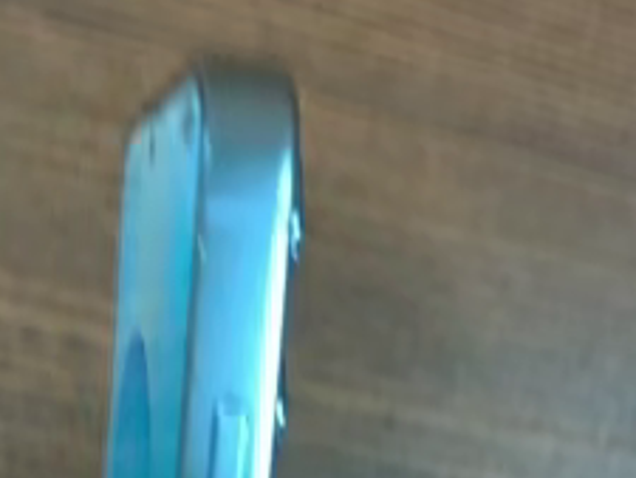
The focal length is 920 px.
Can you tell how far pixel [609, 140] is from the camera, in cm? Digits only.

15.5

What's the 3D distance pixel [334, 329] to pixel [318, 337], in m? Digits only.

0.003

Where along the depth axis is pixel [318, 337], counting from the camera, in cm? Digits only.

14.3

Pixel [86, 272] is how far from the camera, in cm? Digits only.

13.2

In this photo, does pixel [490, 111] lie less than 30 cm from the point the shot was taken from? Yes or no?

Yes.

